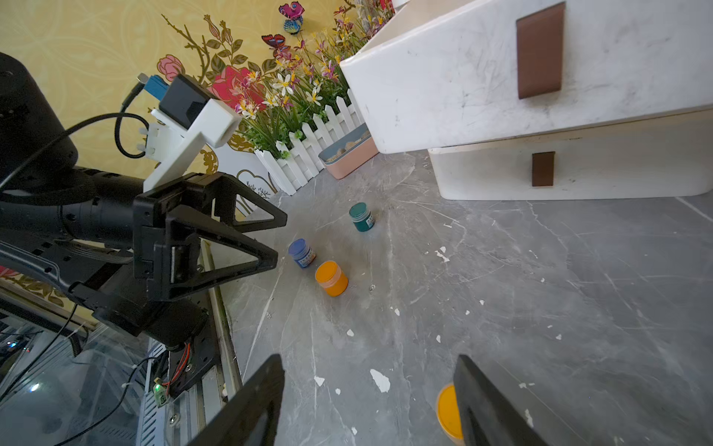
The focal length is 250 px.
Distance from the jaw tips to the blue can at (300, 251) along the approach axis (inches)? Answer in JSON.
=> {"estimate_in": 10.4}
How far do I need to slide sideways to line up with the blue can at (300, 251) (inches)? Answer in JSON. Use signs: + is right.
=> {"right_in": -3.9}
